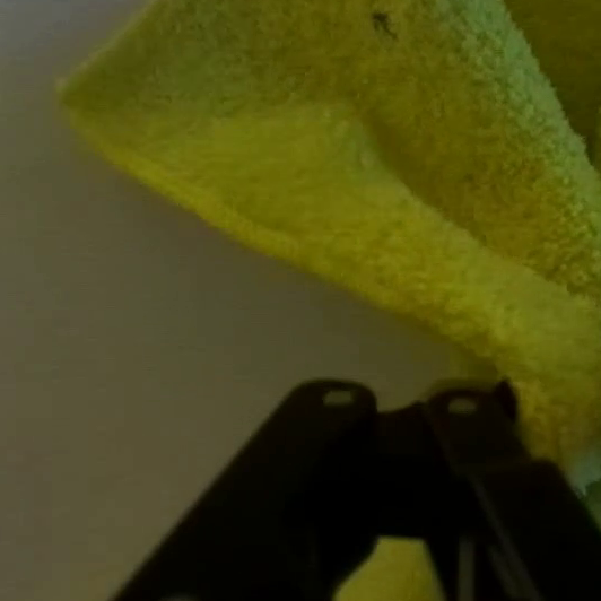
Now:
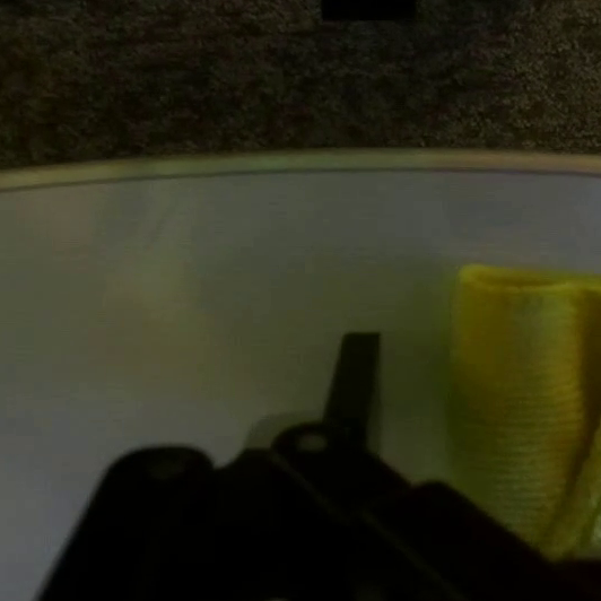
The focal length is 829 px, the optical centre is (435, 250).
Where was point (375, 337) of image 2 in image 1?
on the gripper
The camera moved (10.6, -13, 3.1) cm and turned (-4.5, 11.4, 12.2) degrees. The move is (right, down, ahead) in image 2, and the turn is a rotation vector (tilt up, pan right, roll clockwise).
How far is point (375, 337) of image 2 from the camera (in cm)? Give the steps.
Same point in image 1: it moves with the camera, so can't triangulate
Estimated depth ≈ 15.2 cm
